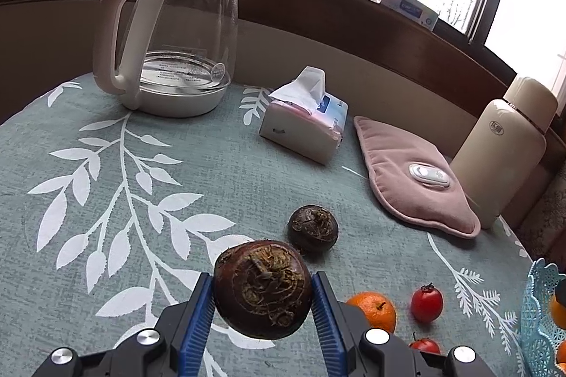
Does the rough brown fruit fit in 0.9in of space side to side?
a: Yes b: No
b
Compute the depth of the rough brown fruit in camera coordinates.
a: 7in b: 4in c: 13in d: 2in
b
